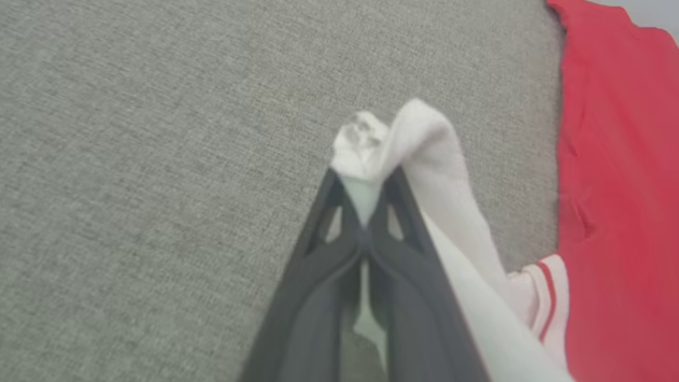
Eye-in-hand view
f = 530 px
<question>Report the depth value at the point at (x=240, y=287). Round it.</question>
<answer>Approx. 0.17 metres.</answer>
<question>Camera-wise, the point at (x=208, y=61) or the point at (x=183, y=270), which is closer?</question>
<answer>The point at (x=183, y=270).</answer>
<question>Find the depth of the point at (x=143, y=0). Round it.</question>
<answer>Approx. 0.23 metres.</answer>
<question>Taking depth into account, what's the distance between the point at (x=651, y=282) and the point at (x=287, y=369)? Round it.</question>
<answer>Approx. 0.19 metres.</answer>
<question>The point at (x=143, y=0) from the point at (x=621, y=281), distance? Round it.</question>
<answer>Approx. 0.23 metres.</answer>
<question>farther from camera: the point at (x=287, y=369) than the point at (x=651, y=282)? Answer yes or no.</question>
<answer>No.</answer>
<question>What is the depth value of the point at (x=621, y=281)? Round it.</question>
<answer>Approx. 0.20 metres.</answer>
